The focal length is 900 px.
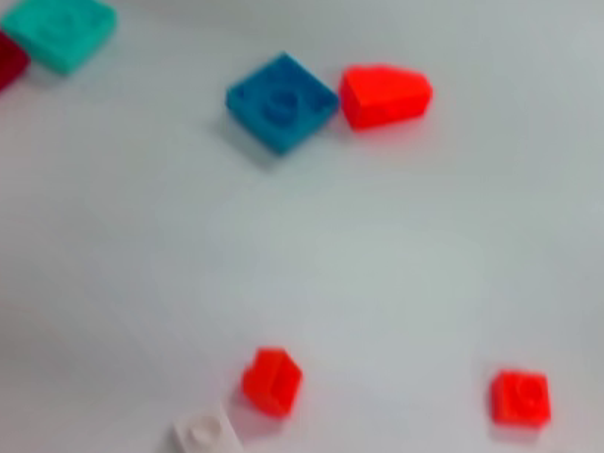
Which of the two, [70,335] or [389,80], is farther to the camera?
[389,80]

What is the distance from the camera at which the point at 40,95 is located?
0.34m

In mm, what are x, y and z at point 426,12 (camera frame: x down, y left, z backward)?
(-95, -55, -393)

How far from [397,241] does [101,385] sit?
115 millimetres

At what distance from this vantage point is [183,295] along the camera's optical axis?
0.987 feet

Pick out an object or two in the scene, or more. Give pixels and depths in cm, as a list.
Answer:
- teal block (58, 22): 34.2 cm

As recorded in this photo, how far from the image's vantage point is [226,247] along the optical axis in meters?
0.31

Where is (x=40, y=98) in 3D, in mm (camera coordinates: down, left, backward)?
(-48, 97, -335)

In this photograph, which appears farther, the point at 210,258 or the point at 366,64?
the point at 366,64

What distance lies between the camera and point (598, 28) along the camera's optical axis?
0.40m

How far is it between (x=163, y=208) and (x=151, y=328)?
0.152 feet

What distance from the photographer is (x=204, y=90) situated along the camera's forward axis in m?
0.35

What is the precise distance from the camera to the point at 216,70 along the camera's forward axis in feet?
1.17

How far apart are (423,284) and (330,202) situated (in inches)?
1.78

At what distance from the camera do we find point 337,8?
38.6 centimetres

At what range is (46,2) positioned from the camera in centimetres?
34.6

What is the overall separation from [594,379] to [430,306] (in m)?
0.06
